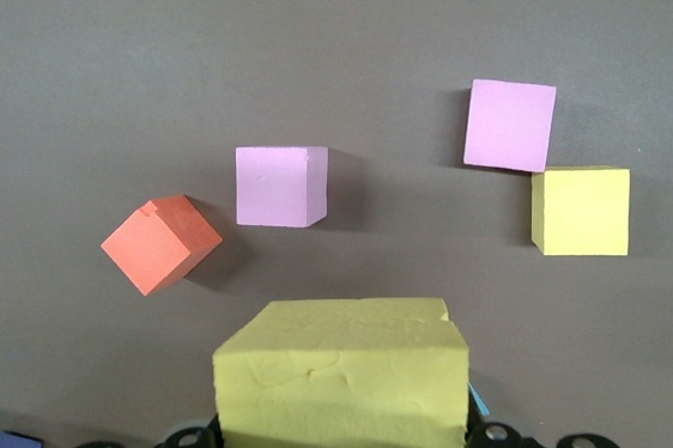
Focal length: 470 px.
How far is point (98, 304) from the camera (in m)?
0.473
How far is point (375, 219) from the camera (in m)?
0.419
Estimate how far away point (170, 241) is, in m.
0.389
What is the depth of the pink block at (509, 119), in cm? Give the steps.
Actual span ≈ 6.0 cm
Edges: (504, 167), (514, 83)
Span in the image = √((514 − 504)² + (167 − 83)²) = 85 px
Depth = focal length × actual span ÷ span in the image = 470 × 6.0 ÷ 85 = 33.2 cm
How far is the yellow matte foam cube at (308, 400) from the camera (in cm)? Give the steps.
Actual span ≈ 6.2 cm
Edges: (216, 400), (467, 400)
Span in the image = 467 − 216 = 251 px
Depth = focal length × actual span ÷ span in the image = 470 × 6.2 ÷ 251 = 11.6 cm
